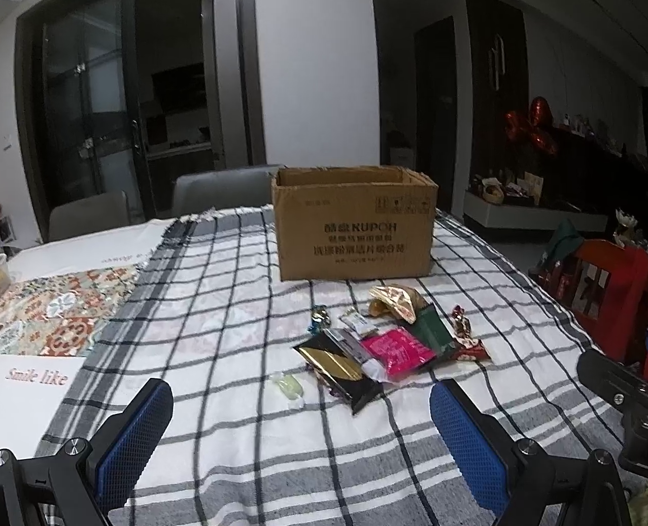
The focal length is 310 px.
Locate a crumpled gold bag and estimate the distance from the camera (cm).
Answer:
(394, 299), 36.7 cm

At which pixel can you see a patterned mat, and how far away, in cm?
[46,313], 40.3 cm

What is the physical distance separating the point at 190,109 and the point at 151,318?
11.901 feet

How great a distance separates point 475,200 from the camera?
235.6 cm

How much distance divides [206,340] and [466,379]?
1.003ft

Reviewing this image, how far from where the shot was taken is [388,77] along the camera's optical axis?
3.251 metres

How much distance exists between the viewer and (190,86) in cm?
299.7

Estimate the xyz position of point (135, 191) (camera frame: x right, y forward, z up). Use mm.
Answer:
(-1091, 1557, 444)

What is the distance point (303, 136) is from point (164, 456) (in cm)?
151.6

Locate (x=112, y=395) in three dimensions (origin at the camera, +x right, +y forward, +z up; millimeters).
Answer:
(-233, 264, -142)

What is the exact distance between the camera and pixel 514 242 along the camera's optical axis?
8.040ft

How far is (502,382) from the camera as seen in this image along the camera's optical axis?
281 mm

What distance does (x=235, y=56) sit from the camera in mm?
1326

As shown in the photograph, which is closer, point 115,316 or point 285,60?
point 115,316

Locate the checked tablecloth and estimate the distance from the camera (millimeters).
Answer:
(224,334), 366 millimeters

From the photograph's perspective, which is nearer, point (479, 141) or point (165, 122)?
point (479, 141)

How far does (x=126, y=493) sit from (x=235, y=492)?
0.549 ft

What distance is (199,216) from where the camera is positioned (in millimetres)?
823

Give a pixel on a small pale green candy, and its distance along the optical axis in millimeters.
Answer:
(287, 385), 281 millimeters

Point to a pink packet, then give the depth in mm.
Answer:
(398, 350), 302 mm

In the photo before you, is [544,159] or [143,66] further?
[143,66]

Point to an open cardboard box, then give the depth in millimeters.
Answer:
[354, 230], 431 millimeters

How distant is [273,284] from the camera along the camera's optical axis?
0.461 metres
